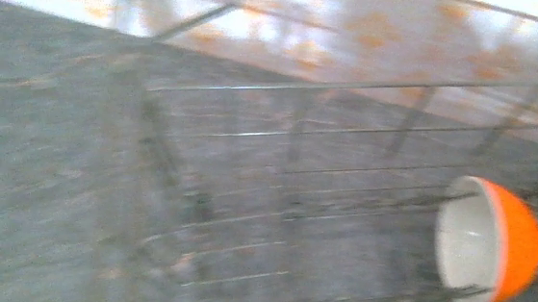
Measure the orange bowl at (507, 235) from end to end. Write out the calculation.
Physical size ≈ 11.4 cm
Edge pixels: (450, 186), (516, 295)
Apparent size = √((516 - 450)² + (295 - 186)²) = 127 px
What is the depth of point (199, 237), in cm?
40.8
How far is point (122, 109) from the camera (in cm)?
46.2
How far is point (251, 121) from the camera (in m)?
0.476
